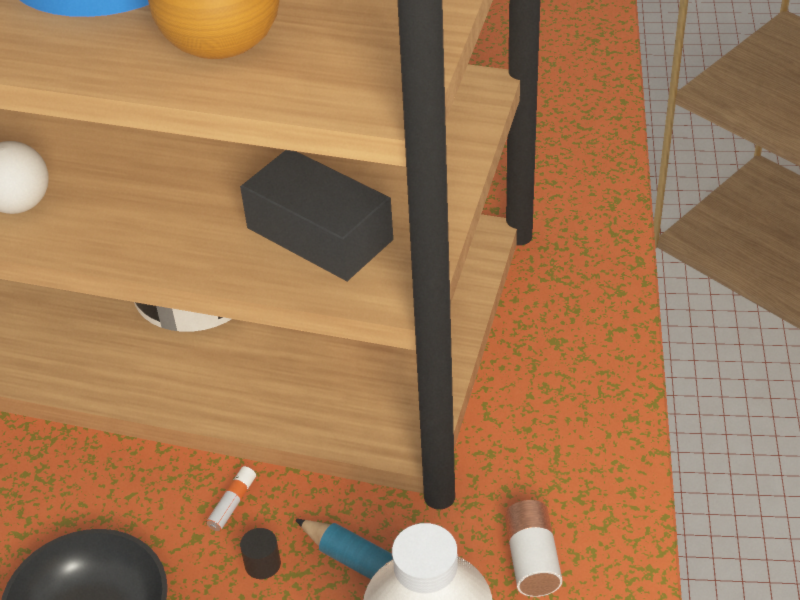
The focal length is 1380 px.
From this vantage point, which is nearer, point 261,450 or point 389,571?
point 389,571

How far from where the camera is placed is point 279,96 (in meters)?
0.680

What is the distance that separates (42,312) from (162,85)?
314 mm

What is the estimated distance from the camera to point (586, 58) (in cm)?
115.4

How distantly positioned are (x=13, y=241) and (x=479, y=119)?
0.293m

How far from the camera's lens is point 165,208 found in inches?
32.43

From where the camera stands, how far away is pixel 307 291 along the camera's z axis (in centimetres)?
77.0

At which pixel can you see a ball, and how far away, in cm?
(21,177), 79.8 cm

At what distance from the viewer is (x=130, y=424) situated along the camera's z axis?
88.4cm

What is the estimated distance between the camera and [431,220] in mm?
672

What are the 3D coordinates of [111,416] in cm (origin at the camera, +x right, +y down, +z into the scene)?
(-18.4, 7.4, 88.5)

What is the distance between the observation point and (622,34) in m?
1.175

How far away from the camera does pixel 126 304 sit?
0.954 m

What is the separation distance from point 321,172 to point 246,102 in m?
0.117

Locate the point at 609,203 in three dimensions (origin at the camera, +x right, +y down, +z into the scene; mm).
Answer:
(156, -72, 1028)

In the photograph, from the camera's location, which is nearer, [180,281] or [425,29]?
[425,29]

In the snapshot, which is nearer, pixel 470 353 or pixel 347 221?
pixel 347 221

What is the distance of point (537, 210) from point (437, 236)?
1.173 feet
